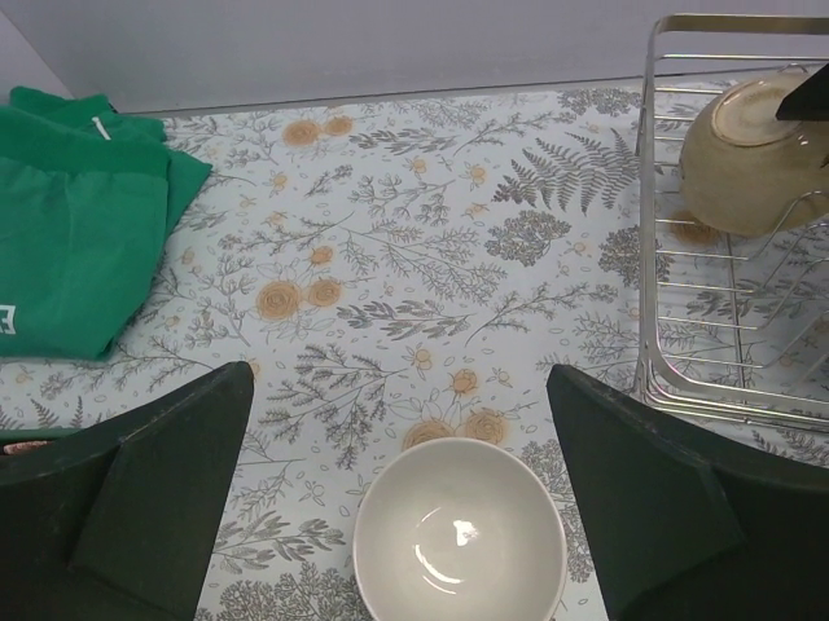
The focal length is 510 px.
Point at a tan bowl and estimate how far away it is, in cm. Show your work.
Pixel: (746, 162)
Endpoints: (724, 94), (781, 217)
Apparent span = sqrt((781 - 724)^2 + (217 - 94)^2) = 136 px
Actual span ≈ 9.5 cm
Distance from the camera = focal length * actual span / apparent span = 510 * 9.5 / 136 = 35.6 cm
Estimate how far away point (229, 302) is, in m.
0.444
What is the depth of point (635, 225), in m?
0.434
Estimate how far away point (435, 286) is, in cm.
42.8
